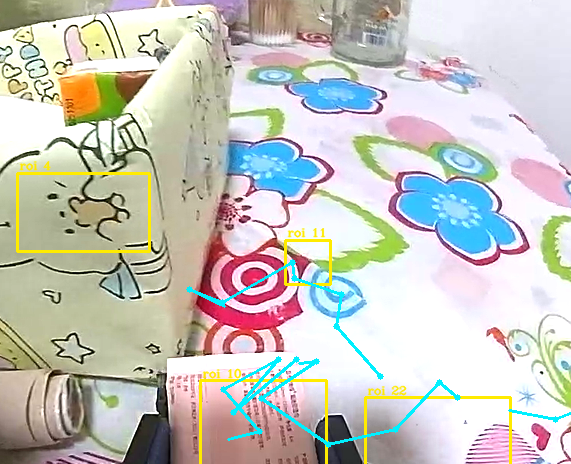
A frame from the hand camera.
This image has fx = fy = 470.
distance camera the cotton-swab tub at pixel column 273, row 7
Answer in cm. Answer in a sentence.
In camera coordinates, the cotton-swab tub at pixel column 273, row 7 has a depth of 47.6 centimeters.
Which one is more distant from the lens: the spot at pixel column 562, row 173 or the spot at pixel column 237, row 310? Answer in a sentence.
Of the spot at pixel column 562, row 173 and the spot at pixel column 237, row 310, the more distant from the viewpoint is the spot at pixel column 562, row 173.
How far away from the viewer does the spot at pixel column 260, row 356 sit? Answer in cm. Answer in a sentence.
The depth of the spot at pixel column 260, row 356 is 13.4 centimeters.
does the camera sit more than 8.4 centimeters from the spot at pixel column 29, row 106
yes
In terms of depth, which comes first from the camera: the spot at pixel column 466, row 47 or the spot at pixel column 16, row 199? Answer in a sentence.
From the camera's viewpoint, the closer of the spot at pixel column 466, row 47 and the spot at pixel column 16, row 199 is the spot at pixel column 16, row 199.
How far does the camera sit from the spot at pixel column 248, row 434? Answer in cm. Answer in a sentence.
The z-distance from the camera to the spot at pixel column 248, row 434 is 11.2 centimeters.
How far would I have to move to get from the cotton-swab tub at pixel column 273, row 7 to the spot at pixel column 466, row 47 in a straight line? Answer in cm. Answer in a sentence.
The vector from the cotton-swab tub at pixel column 273, row 7 to the spot at pixel column 466, row 47 has a length of 27.9 centimeters.
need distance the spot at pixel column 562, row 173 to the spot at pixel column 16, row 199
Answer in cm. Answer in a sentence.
The distance from the spot at pixel column 562, row 173 to the spot at pixel column 16, row 199 is 34.8 centimeters.
